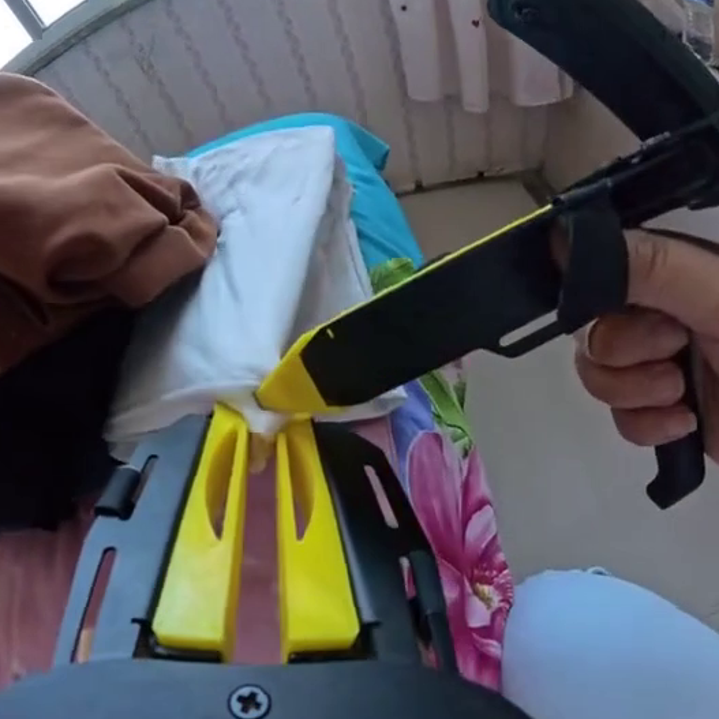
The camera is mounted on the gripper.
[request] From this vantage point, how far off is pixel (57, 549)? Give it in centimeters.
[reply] The distance from the camera to pixel (57, 549) is 26.2 centimeters.
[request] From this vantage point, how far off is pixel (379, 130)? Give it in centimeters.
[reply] Along the camera's viewing axis, pixel (379, 130) is 134.7 centimeters out.
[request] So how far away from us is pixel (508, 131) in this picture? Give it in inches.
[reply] The range from the camera to pixel (508, 131) is 53.7 inches.
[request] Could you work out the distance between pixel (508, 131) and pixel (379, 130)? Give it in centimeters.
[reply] A straight line from pixel (508, 131) to pixel (379, 130) would be 51.2 centimeters long.
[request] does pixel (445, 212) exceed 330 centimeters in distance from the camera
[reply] No.
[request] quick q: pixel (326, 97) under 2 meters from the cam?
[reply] Yes.
